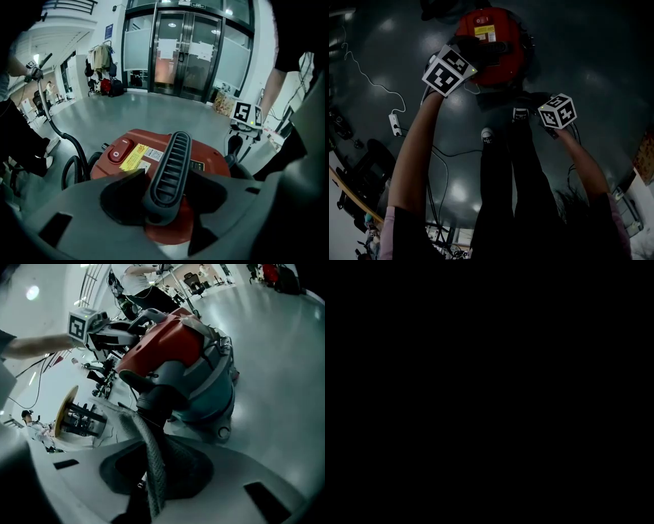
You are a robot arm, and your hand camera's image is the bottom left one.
> From the camera's viewpoint, is the point at [211, 412] closer in than the point at [200, 378]? (Y/N)
N
> How far off is the dark grey fitting at pixel [159, 393] from whoever took this picture (centimetres)? A rough figure will do.
12 cm
> Compare the depth of the point at [187, 386] and the point at [202, 318]; which is closer to the camera?
the point at [187, 386]
> When you look at this photo, can you tell me which of the two, the point at [168, 422] or the point at [212, 378], is positioned farther away from the camera that took it?
the point at [168, 422]
> How far back from the lens is the point at [132, 361] (centimetres)? A rough figure will do.
12 cm
